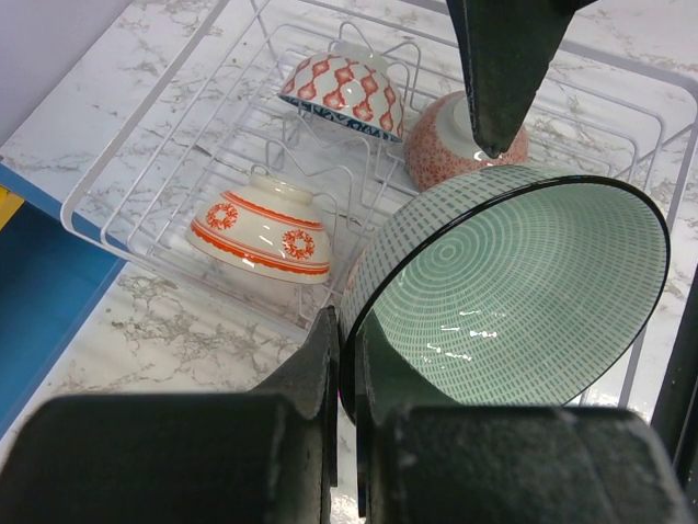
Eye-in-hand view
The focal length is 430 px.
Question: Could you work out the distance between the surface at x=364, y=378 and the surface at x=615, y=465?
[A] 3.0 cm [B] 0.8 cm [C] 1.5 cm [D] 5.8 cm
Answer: [D]

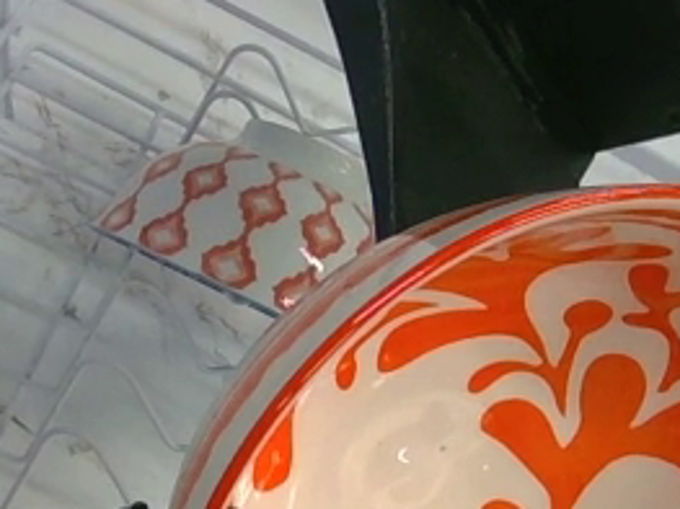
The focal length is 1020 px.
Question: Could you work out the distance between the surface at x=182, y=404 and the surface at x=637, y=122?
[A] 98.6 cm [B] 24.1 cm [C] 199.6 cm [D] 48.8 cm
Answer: [B]

